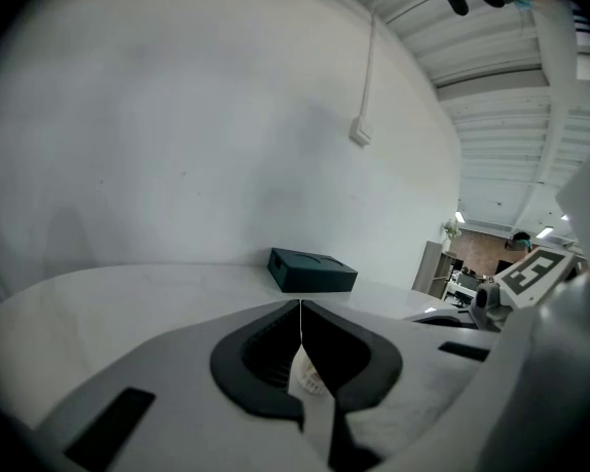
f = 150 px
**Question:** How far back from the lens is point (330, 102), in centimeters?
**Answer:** 43.8 centimeters

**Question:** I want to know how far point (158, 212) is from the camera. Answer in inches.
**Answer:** 12.8 inches

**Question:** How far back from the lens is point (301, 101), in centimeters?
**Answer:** 40.0 centimeters

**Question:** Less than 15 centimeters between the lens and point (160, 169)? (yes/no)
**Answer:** No

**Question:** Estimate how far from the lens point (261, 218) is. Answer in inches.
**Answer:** 17.6 inches

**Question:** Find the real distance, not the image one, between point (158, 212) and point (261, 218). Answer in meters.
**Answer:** 0.280 meters

